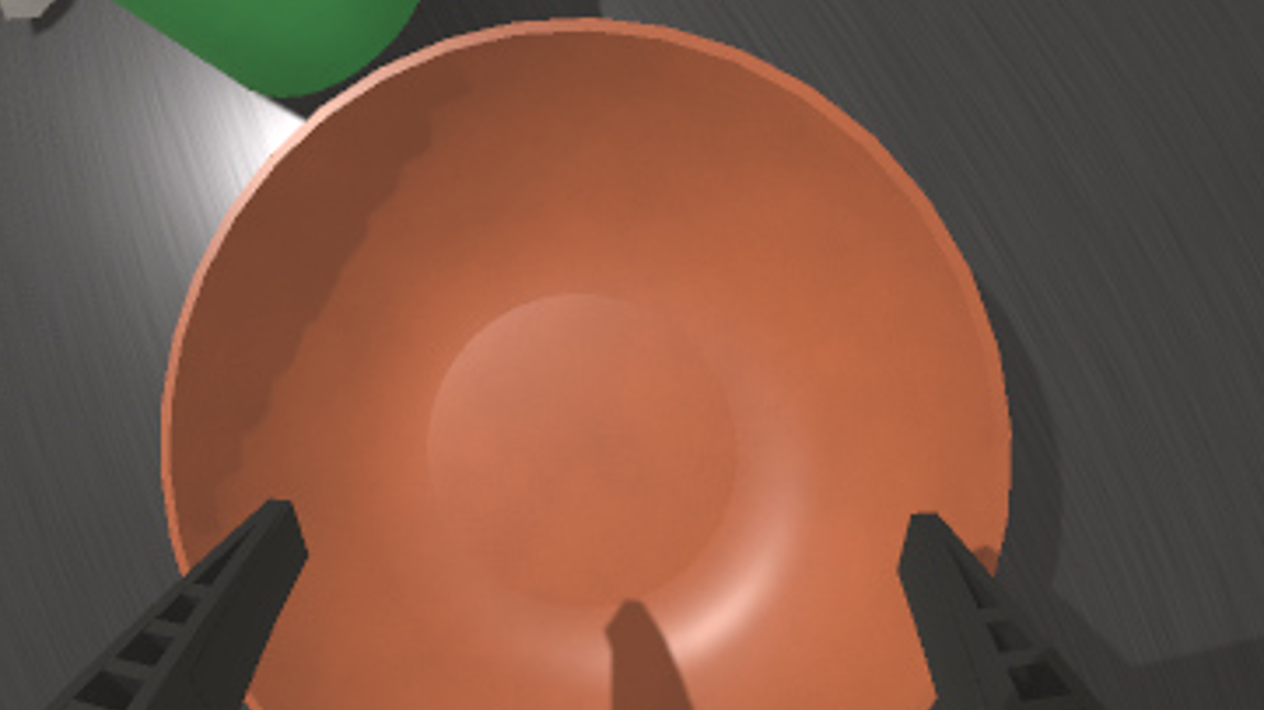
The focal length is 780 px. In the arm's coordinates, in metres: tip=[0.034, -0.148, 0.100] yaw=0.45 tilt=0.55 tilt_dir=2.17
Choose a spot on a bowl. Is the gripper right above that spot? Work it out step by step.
Bowl: at (586, 442)
Spot straight below the gripper: (643, 494)
Gap right in the picture ≈ -0.013 m
Gap up in the picture ≈ 0.012 m
Picture right, in the arm's axes = (cos(yaw), sin(yaw)) = (cos(0.45), sin(0.45)) = (0.900, 0.435)
Picture up, in the arm's axes = (-sin(yaw), cos(yaw)) = (-0.435, 0.900)
Move = gap right * picture right + gap up * picture up = -0.013 * (0.900, 0.435) + 0.012 * (-0.435, 0.900) = (-0.017, 0.005) m
Goal = tip + move = (0.034, -0.148) + (-0.017, 0.005) = (0.017, -0.143) m
Distance to move = sqrt((-0.017)^2 + 0.005^2) = 0.018 m
Lined up (within 0.02 m)? 0.018 < 0.02, so yes
